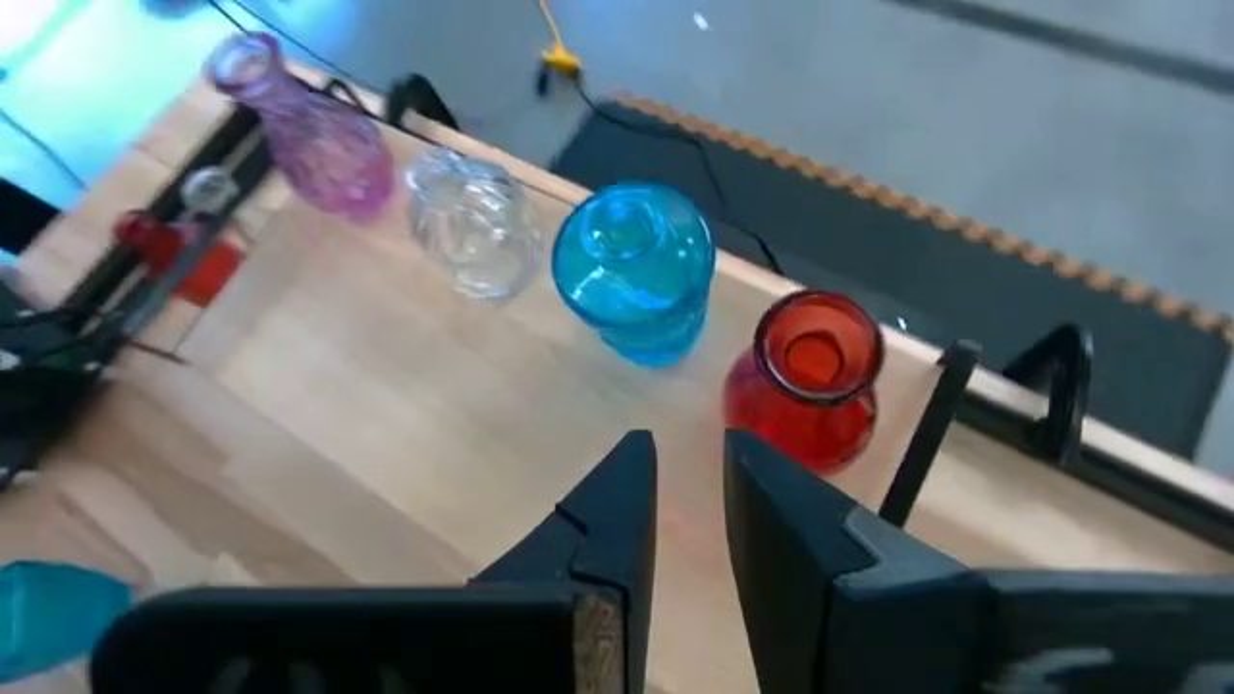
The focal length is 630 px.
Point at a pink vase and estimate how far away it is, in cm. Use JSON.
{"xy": [332, 153], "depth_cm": 34.6}
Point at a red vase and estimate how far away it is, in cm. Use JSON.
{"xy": [799, 386], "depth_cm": 20.9}
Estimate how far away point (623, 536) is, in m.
0.067
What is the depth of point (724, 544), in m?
0.293
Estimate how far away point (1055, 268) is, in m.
1.298
